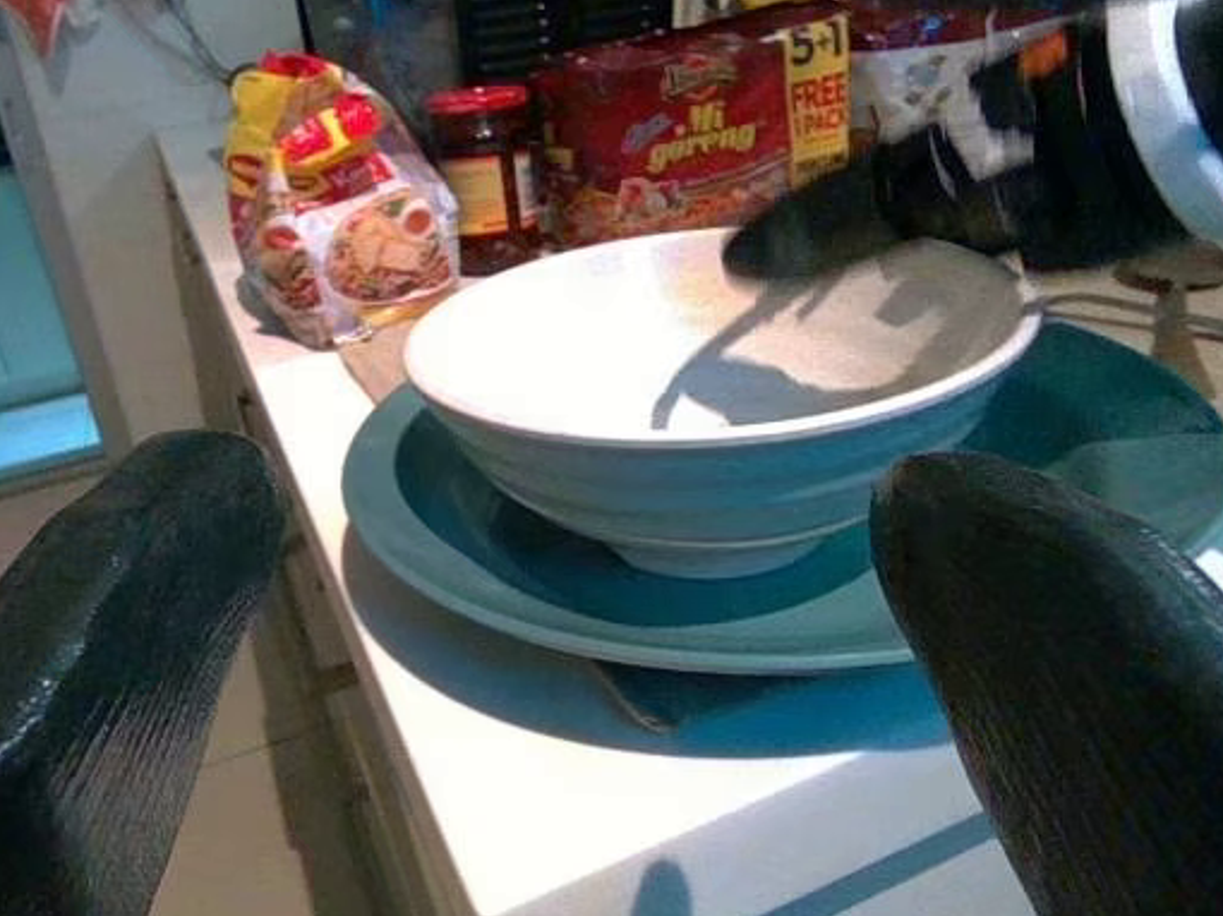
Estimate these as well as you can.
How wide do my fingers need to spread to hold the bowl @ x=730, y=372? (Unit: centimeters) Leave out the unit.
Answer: 12.0
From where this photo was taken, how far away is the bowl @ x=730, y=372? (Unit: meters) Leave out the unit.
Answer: 0.316
